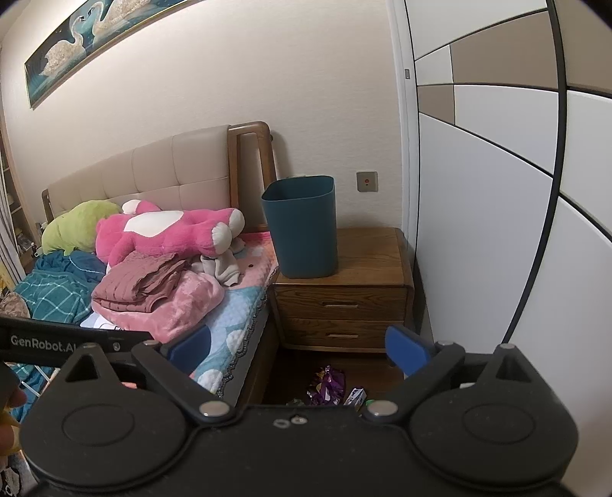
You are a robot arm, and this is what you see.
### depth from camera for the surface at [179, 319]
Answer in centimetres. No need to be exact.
About 66 centimetres

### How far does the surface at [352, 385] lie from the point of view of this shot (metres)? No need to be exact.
About 1.01 metres

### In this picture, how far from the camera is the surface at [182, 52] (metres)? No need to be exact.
About 0.87 metres

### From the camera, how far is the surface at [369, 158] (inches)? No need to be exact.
About 40 inches

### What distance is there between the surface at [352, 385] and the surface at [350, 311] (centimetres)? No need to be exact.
About 33 centimetres

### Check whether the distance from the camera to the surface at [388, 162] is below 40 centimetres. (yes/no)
No

